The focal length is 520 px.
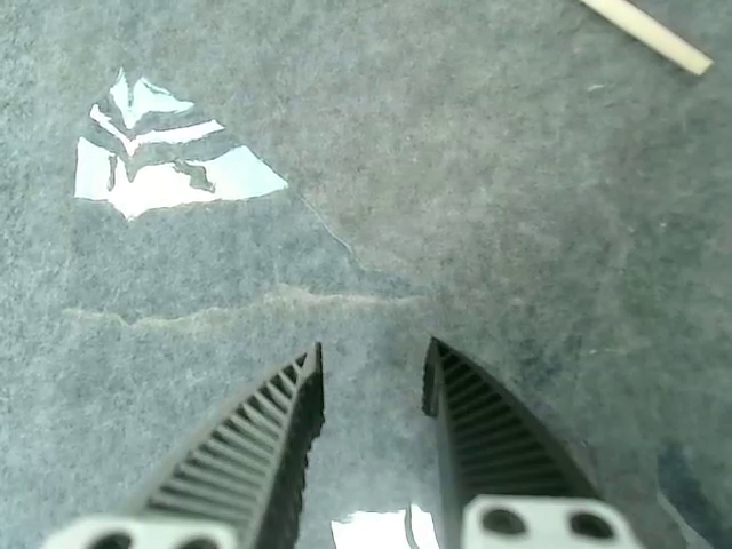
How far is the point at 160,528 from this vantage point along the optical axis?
0.07 metres

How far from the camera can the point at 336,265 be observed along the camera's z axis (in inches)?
6.01

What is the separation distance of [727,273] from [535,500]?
86mm

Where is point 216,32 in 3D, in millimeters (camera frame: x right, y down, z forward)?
(-51, -84, 179)

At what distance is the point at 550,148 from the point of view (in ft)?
0.46

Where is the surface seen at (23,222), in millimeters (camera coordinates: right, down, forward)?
(-124, -20, 189)

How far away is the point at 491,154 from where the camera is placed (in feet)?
0.48

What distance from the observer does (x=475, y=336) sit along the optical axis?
0.14 metres

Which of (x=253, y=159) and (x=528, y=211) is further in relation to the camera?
(x=253, y=159)

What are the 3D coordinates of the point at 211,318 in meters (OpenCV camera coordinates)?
(-0.048, 0.013, 0.161)

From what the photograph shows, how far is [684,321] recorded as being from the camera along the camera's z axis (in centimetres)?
12.6

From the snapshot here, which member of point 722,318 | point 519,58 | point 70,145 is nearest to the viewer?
point 722,318

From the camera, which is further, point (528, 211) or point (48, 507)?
point (48, 507)

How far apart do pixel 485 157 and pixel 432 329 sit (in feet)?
0.17

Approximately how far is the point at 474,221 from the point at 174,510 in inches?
4.00

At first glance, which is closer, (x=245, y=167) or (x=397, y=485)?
(x=397, y=485)

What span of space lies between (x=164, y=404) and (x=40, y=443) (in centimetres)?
4.8

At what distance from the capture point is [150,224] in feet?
0.57

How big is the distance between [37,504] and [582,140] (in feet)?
0.66

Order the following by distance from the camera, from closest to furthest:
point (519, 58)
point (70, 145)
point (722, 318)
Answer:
1. point (722, 318)
2. point (519, 58)
3. point (70, 145)

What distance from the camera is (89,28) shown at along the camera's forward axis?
19.6 centimetres

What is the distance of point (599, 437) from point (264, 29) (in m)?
0.16

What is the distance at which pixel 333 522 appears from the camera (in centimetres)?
14.1
